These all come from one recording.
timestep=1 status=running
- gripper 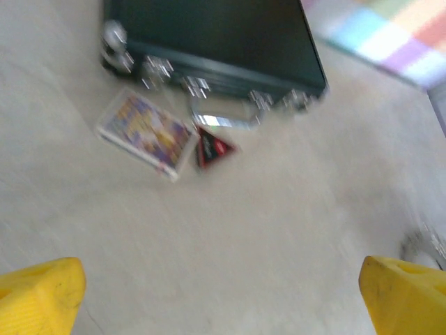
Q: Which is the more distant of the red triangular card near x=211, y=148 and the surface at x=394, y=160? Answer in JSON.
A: {"result": "surface at x=394, y=160"}
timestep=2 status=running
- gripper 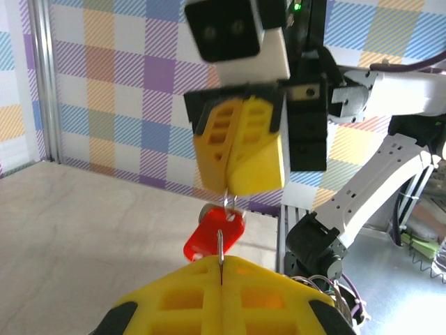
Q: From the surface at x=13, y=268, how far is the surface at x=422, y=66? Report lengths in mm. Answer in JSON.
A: {"result_mm": 694}
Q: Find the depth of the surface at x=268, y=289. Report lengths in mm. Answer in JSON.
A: {"result_mm": 71}
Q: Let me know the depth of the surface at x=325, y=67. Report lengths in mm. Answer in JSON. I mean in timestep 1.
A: {"result_mm": 535}
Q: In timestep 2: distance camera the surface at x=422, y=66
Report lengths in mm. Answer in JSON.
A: {"result_mm": 360}
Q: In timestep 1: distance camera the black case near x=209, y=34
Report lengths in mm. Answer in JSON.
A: {"result_mm": 306}
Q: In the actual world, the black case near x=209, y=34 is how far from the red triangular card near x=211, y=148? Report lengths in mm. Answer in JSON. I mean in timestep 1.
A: {"result_mm": 127}
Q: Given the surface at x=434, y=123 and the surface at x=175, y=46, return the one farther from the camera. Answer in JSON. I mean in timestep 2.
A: {"result": "surface at x=175, y=46"}
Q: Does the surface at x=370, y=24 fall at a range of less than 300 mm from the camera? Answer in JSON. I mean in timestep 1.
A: {"result": false}
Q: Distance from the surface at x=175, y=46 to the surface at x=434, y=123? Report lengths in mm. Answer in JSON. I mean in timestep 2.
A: {"result_mm": 578}
